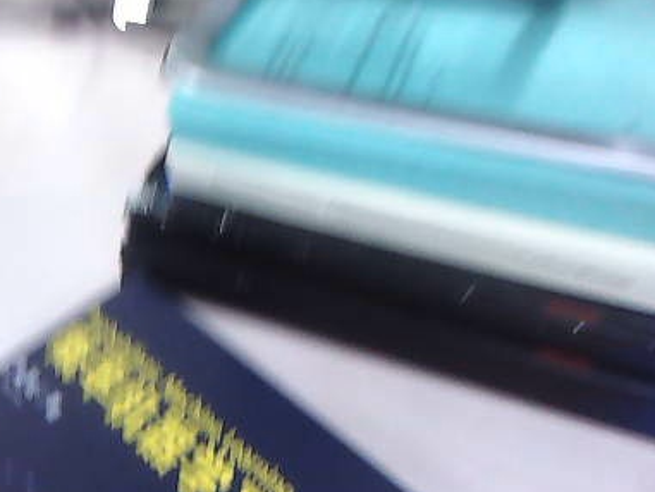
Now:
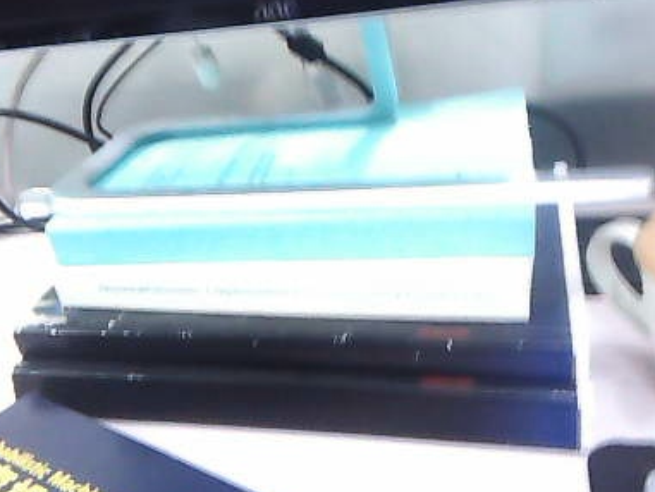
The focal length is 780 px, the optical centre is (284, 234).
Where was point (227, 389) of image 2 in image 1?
[336, 313]
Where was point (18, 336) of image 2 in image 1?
[127, 216]
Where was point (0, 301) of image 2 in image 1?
[95, 125]
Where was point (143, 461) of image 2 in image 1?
[254, 386]
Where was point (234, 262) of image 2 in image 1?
[362, 186]
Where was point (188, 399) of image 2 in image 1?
[294, 312]
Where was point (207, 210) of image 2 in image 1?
[341, 128]
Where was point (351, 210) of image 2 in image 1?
[504, 165]
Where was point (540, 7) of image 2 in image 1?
out of view
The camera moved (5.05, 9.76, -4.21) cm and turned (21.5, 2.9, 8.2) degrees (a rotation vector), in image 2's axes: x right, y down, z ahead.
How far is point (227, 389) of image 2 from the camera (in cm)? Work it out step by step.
In image 1: (336, 313)
Lens distortion: small
Without the rotation = (336, 313) rotated by (-21.5, -2.9, -8.2) degrees = (335, 628)
Disparity in y = 628 - 389 = 239 px
Pixels from centre = 628 - 234 = 394 px
Depth = (focal length * move down - pixels from centre * move ahead) / disparity = (780 * 9.76 - 394 * (-4.21)) / 239 = (7612.8 - (-1658.74)) / 239 = 9271.54 / 239 = 38.8 cm
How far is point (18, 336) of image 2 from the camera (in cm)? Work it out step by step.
In image 1: (127, 216)
Lens distortion: small
Without the rotation = (127, 216) rotated by (-21.5, -2.9, -8.2) degrees = (94, 550)
Disparity in y = 550 - 336 = 214 px
Pixels from centre = 550 - 234 = 316 px
Depth = (focal length * move down - pixels from centre * move ahead) / disparity = (780 * 9.76 - 316 * (-4.21)) / 214 = (7612.8 - (-1330.36)) / 214 = 8943.16 / 214 = 41.8 cm
